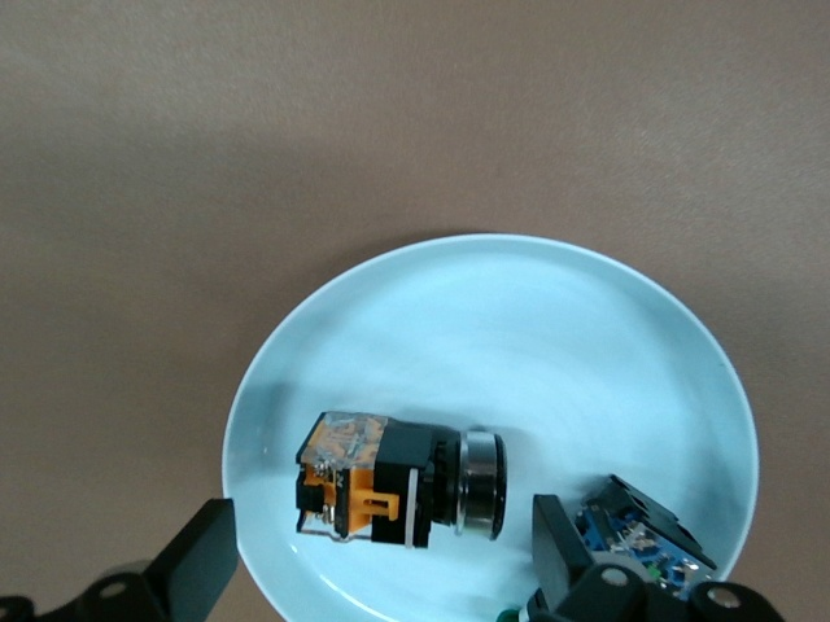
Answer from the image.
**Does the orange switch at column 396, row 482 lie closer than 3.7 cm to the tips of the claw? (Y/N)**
Y.

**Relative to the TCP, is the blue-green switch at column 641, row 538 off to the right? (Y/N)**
Y.

